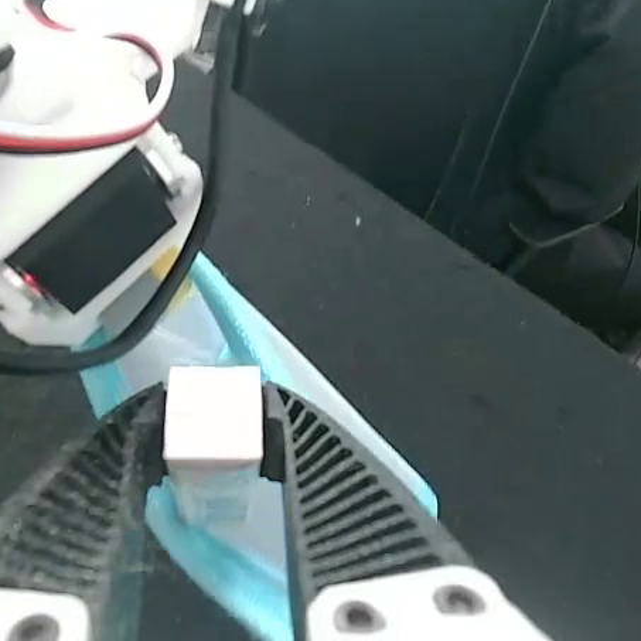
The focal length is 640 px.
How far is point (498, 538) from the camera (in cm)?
30.8
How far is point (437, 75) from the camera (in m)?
0.60
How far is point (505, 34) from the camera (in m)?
0.54
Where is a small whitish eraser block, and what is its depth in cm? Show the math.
Location: (214, 403)
Edge pixels: (164, 446), (262, 446)
Span in pixels = 262 - 164 = 98 px
Real span ≈ 1.8 cm
Depth = focal length · real span / span in pixels = 640 · 1.8 / 98 = 11.8 cm
